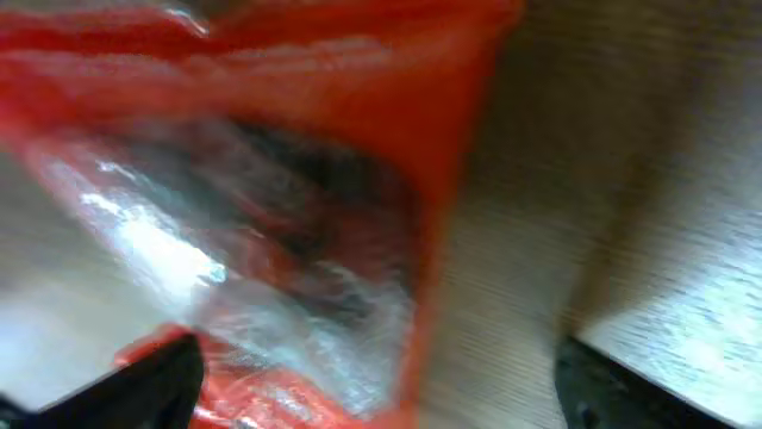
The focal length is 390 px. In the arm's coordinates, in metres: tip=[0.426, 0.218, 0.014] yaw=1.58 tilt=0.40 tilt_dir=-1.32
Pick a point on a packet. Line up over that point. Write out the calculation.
Packet: at (274, 204)
Going straight down, the gripper lands at: (407, 295)
Offset right in the image ≈ -0.042 m
Offset up in the image ≈ 0.022 m
Image right, in the arm's axes = (cos(yaw), sin(yaw)) = (cos(1.58), sin(1.58)) = (-0.009, 1.000)
Image up, in the arm's axes = (-sin(yaw), cos(yaw)) = (-1.000, -0.009)
Move = offset right * image right + offset up * image up = -0.042 * (-0.009, 1.000) + 0.022 * (-1.000, -0.009) = (-0.022, -0.042) m
Target = tip + move = (0.426, 0.218) + (-0.022, -0.042) = (0.404, 0.176) m
Distance to move = sqrt((-0.022)^2 + (-0.042)^2) = 0.047 m
Lined up to begin with (within 0.02 m)? 0.047 >= 0.02, so no
